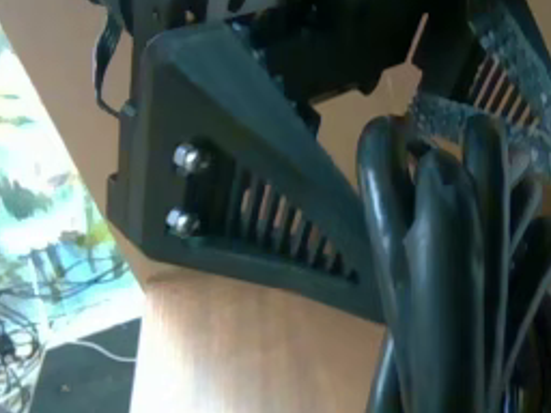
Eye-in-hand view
how far point (97, 171) from point (188, 41)
Options: 40.3 cm | 331.8 cm | 81.4 cm | 164.3 cm
81.4 cm
How far is point (115, 155) to point (110, 340)?
Options: 161.4 cm | 79.7 cm
161.4 cm
What depth does the camera see point (153, 164) at?
Options: 8.5 cm | 17.0 cm | 34.0 cm | 67.9 cm
17.0 cm
Of the two, point (188, 41) and point (97, 171), which one is farther back?
Options: point (188, 41) | point (97, 171)
point (97, 171)
Distance of point (110, 340) from the lens?
Options: 142.2 cm | 418.9 cm | 244.1 cm | 718.8 cm
244.1 cm
